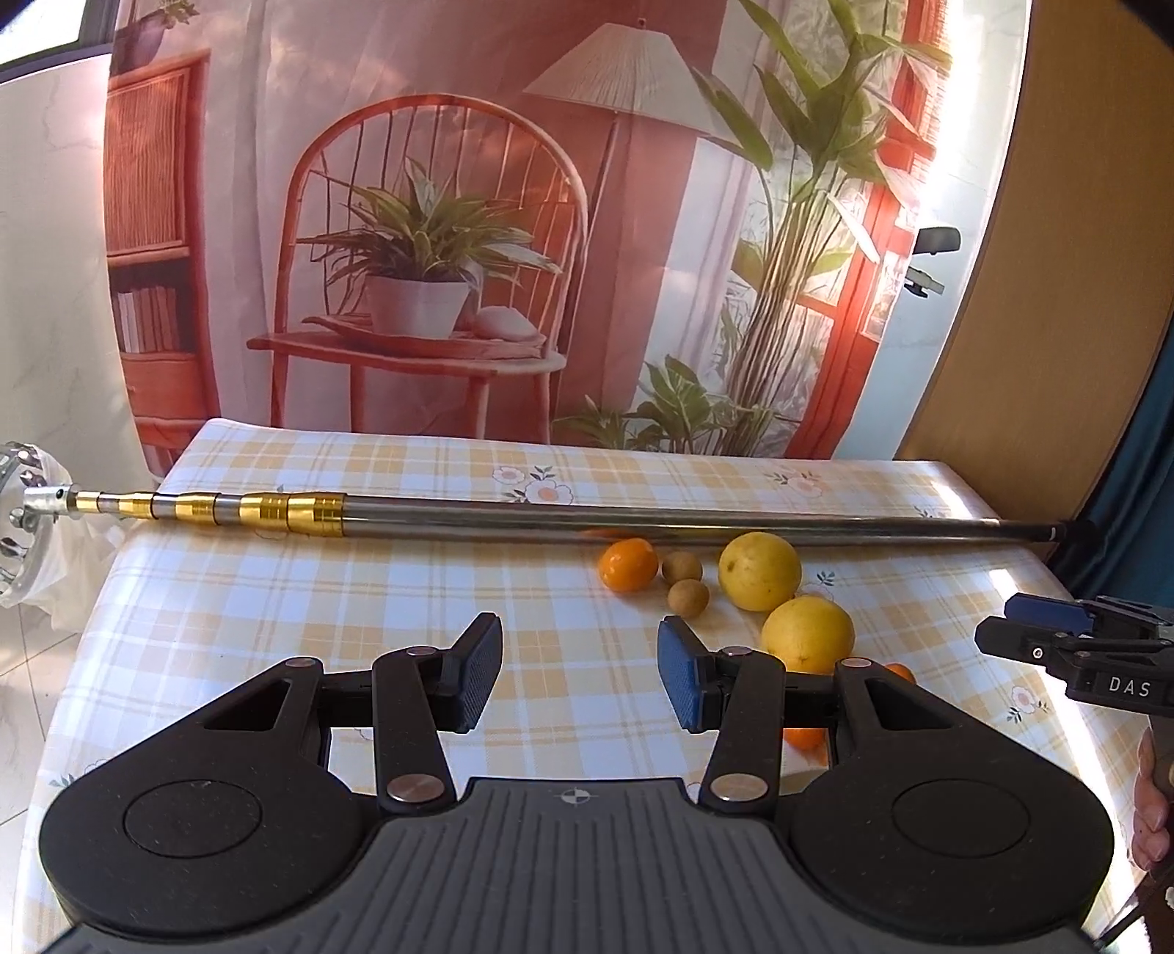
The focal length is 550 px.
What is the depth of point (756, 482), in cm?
52.1
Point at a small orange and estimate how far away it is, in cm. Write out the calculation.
Location: (629, 564)
Endpoints: (598, 575), (658, 556)
Apparent size = √((658 - 598)² + (575 - 556)²) = 63 px
True size ≈ 4.2 cm
Depth = focal length × true size / apparent size = 550 × 4.2 / 63 = 36.7 cm
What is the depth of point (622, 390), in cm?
81.5
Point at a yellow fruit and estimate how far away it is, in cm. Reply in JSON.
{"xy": [760, 571], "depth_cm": 34.3}
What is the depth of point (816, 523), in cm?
43.3
